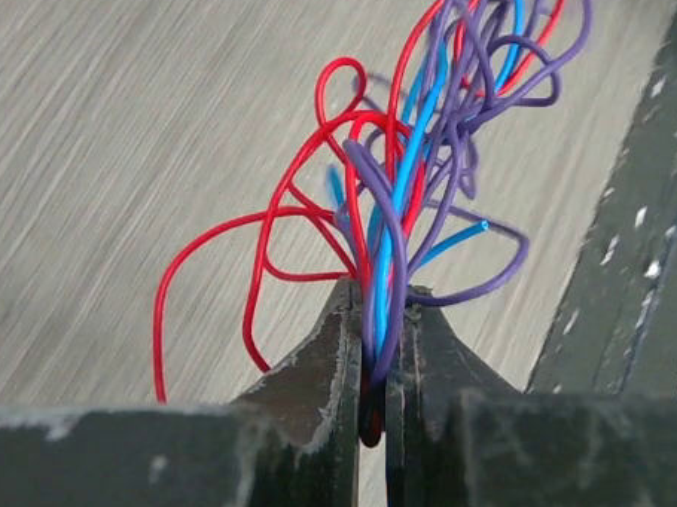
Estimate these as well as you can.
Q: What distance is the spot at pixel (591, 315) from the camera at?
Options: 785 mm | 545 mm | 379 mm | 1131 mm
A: 379 mm
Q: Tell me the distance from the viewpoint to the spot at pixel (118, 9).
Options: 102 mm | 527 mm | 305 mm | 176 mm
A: 305 mm
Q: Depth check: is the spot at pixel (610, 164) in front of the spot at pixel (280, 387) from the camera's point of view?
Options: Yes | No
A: No
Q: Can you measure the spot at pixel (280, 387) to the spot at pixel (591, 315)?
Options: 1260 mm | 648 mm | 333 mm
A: 333 mm
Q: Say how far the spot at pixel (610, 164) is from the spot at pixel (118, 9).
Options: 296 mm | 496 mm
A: 296 mm
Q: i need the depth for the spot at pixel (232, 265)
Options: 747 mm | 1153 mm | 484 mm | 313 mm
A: 313 mm
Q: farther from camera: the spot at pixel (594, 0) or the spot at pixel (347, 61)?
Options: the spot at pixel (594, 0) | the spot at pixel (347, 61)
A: the spot at pixel (594, 0)
